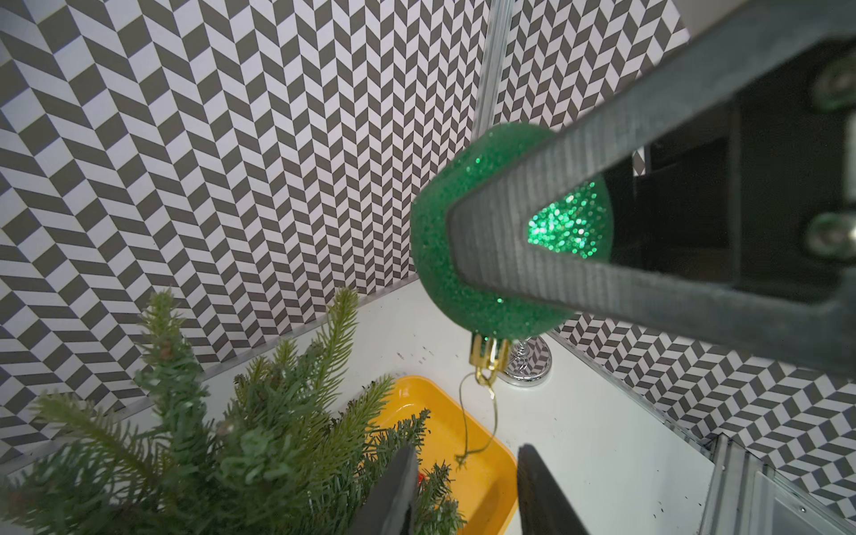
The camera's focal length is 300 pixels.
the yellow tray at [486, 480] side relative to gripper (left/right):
Right
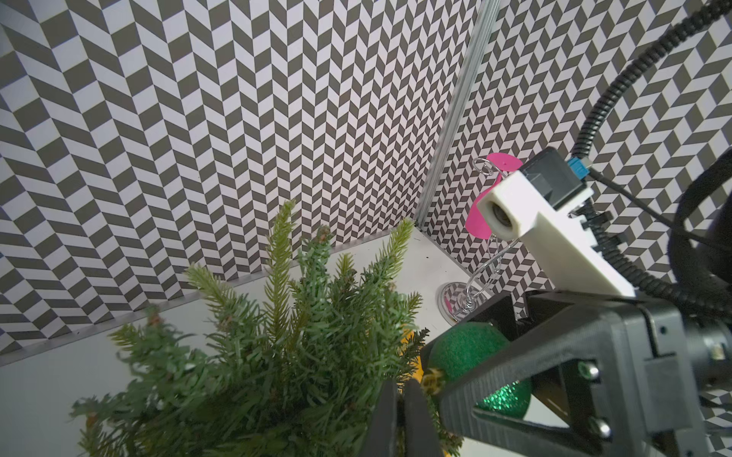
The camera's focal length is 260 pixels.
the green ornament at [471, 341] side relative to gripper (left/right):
Right
